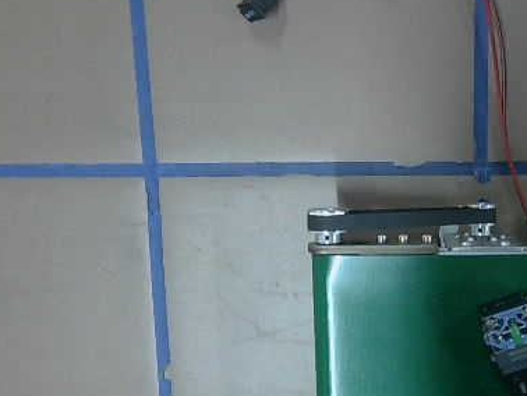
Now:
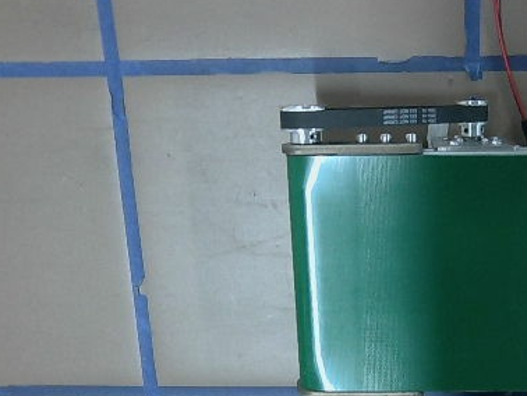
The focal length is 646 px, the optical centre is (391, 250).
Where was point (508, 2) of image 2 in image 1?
[512, 114]
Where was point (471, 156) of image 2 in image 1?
[482, 256]
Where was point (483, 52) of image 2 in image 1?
[490, 158]
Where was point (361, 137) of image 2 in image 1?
[381, 238]
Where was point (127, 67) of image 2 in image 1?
[163, 169]
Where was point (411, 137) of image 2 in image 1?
[427, 238]
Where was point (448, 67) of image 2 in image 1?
[458, 171]
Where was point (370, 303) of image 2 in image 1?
[387, 391]
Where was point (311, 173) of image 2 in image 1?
[334, 270]
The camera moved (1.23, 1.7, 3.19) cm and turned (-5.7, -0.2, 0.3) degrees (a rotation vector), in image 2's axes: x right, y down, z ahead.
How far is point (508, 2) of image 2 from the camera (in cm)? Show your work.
Same point in image 1: (512, 114)
Lens distortion: small
Corrected for the turn = (512, 114) rotated by (5.7, 0.2, -0.3) degrees = (517, 44)
Parallax in y = 44 − 2 = 42 px
Pixels from centre = 44 − 250 = -206 px
Depth = (focal length × move down − pixels from centre × move ahead) / parallax = (646 × 1.7 − (-206) × 3.19) / 42 = (1098.2 − (-657.14)) / 42 = 1755.34 / 42 = 41.8 cm
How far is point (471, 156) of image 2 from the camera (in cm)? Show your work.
Same point in image 1: (482, 256)
Lens distortion: small
Corrected for the turn = (482, 256) rotated by (5.7, 0.2, -0.3) degrees = (485, 191)
Parallax in y = 191 − 156 = 35 px
Pixels from centre = 191 − 250 = -59 px
Depth = (focal length × move down − pixels from centre × move ahead) / parallax = (646 × 1.7 − (-59) × 3.19) / 35 = (1098.2 − (-188.21)) / 35 = 1286.41 / 35 = 36.8 cm
